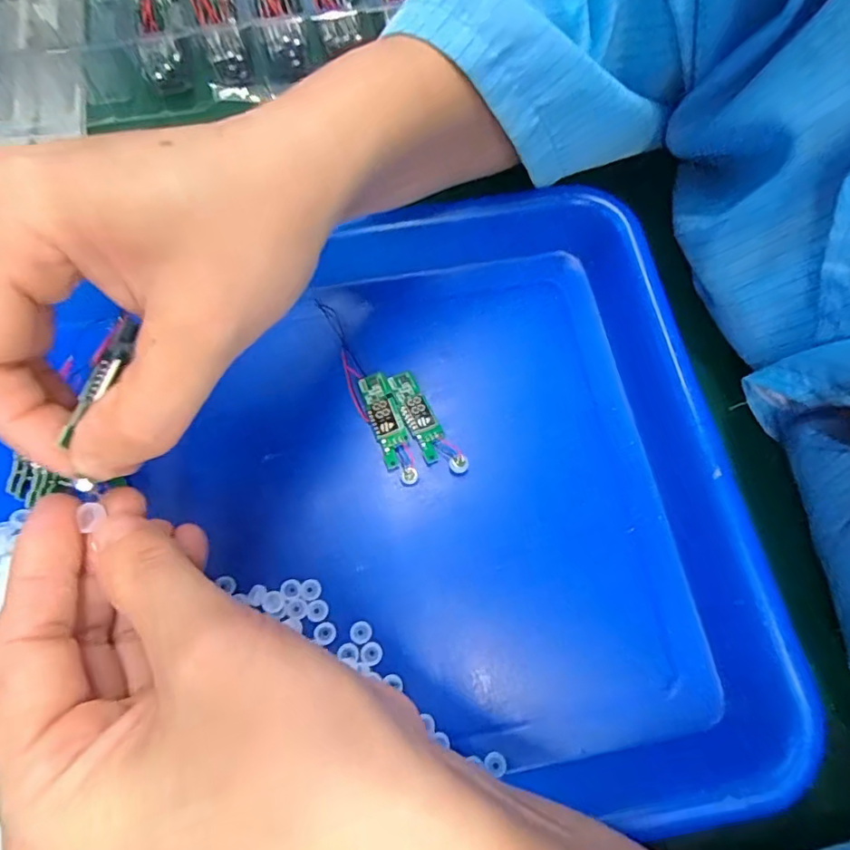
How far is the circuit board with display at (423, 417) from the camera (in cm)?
22.9
